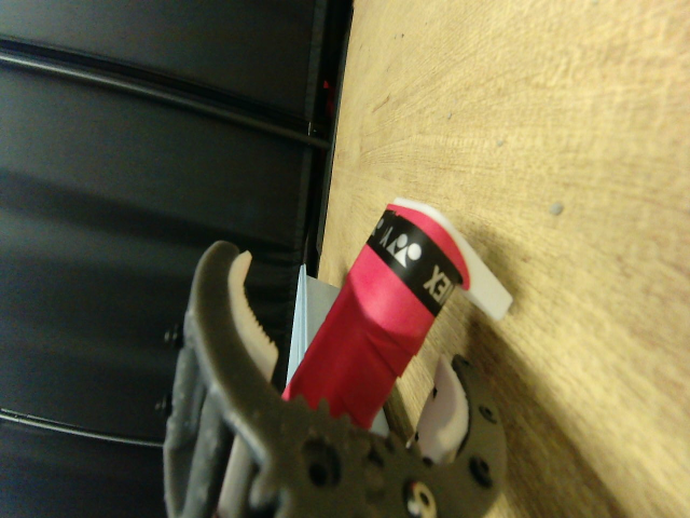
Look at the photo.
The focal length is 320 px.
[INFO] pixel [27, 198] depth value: 55.0 cm
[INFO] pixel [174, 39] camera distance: 52.7 cm
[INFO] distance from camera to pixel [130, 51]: 52.4 cm
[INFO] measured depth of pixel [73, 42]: 51.2 cm
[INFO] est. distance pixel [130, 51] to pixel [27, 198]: 30.8 cm
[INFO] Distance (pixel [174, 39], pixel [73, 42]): 15.9 cm
